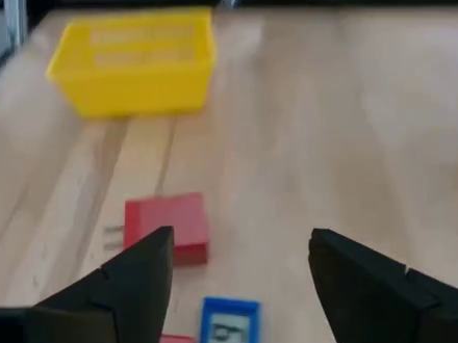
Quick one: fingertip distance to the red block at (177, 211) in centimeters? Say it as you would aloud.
twelve centimetres
